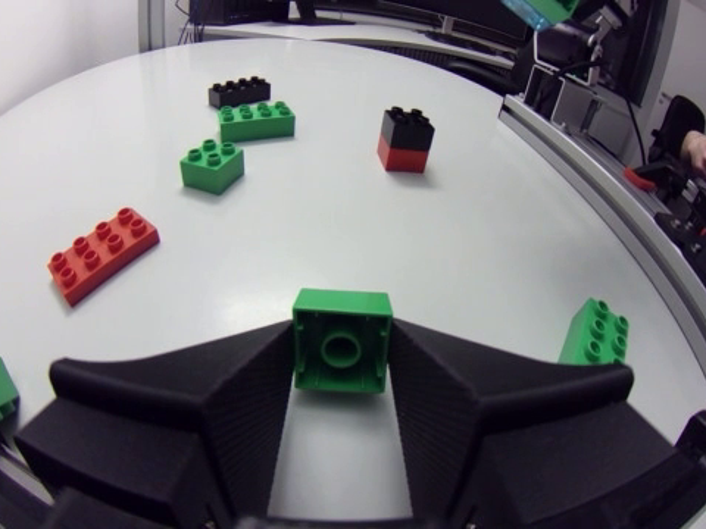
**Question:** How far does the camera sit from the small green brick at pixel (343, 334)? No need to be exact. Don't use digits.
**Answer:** four inches

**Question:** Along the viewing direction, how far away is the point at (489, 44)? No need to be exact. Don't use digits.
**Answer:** sixty-six inches

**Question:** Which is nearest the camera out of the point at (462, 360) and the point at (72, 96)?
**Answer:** the point at (462, 360)

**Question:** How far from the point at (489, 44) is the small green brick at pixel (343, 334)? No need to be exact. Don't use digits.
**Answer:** ninety-one inches

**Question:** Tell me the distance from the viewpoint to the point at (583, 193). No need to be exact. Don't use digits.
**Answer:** eleven inches

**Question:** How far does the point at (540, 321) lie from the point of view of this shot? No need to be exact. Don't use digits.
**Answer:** six inches

